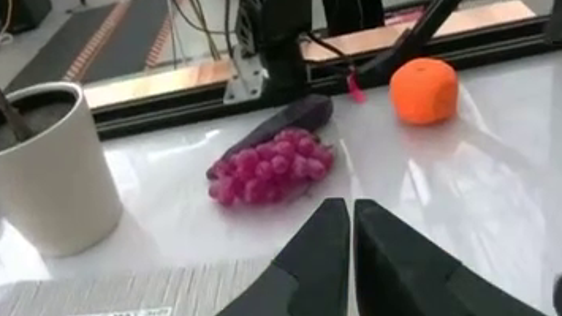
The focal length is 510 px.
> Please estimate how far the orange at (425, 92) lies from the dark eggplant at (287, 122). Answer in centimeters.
14.7 centimeters.
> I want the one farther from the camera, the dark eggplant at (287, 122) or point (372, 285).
The dark eggplant at (287, 122).
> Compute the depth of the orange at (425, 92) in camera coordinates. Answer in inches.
20.3 inches.
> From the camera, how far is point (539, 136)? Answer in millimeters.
488 millimeters.
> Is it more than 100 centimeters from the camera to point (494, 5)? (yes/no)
No.
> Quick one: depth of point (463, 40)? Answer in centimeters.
62.4 centimeters.
